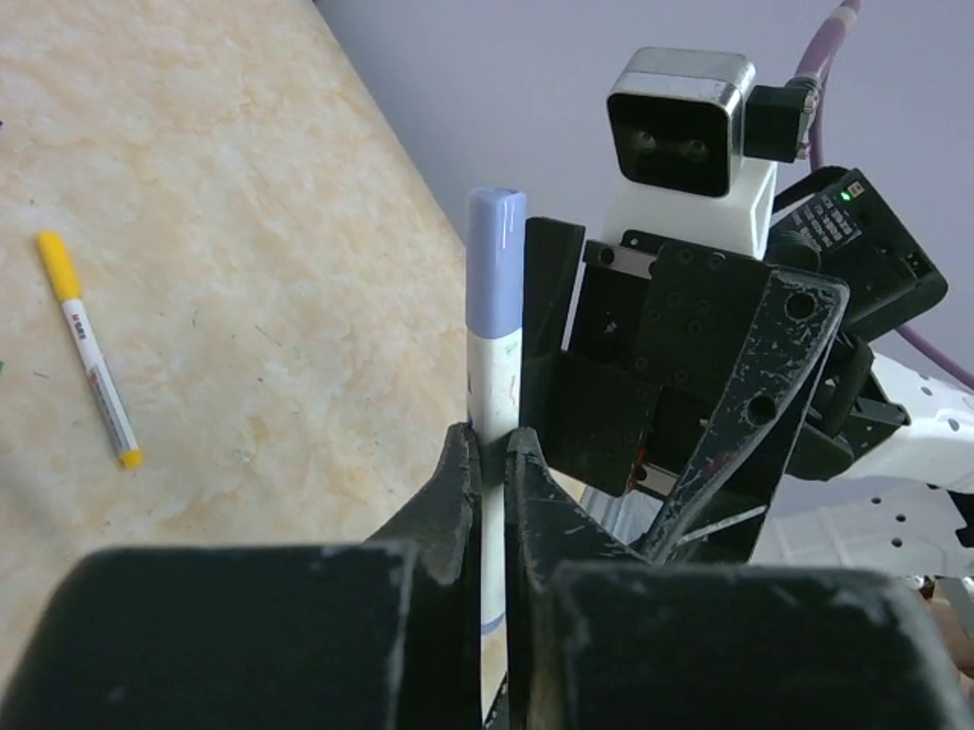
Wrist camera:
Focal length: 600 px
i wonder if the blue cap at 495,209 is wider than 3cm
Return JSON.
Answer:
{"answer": false}
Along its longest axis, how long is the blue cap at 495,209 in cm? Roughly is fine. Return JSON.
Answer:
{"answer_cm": 3}
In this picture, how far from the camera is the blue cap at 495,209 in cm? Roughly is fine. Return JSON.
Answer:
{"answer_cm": 12}
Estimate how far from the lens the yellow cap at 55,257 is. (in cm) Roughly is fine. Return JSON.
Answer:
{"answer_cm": 33}
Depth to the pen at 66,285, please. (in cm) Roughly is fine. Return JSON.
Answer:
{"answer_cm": 33}
